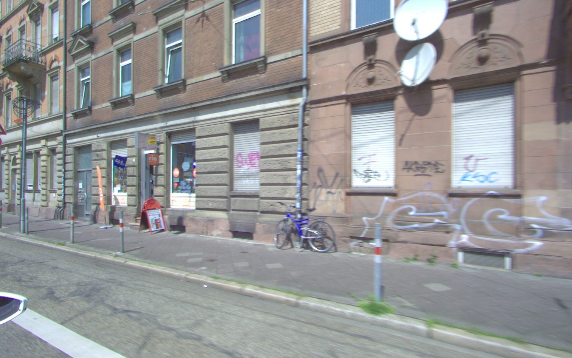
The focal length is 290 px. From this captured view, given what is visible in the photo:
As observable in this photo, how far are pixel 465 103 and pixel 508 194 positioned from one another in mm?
1866

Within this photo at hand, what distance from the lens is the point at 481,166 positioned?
18.7ft

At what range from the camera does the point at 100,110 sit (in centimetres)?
1254

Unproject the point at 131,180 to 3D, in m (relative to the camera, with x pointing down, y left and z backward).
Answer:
(-0.12, 5.95, -11.22)

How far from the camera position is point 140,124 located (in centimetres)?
1104

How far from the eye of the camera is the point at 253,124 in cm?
852

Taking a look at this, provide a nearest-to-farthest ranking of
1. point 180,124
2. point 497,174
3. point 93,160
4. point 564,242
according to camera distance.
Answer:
point 564,242
point 497,174
point 180,124
point 93,160

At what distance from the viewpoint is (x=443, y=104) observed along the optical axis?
5814 millimetres

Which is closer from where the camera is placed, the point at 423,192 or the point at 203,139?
the point at 423,192

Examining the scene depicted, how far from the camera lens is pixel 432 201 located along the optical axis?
5885mm

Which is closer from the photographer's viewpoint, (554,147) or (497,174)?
(554,147)

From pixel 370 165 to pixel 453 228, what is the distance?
83.1 inches

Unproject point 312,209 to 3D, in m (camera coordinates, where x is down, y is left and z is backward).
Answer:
(0.56, -0.60, -6.84)

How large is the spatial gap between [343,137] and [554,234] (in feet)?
13.6

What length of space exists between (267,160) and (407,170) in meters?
3.56

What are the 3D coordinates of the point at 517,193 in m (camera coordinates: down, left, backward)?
(0.15, -4.09, -5.19)

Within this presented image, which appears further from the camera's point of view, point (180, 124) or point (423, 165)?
point (180, 124)

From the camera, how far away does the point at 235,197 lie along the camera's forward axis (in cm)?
865

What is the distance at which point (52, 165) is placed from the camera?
1516cm

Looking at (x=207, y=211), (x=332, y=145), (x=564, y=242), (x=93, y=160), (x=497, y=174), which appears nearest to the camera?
(x=564, y=242)

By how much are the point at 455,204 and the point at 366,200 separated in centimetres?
175

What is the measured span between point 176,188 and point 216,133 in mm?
2925

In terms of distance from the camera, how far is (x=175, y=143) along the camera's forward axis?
10319mm
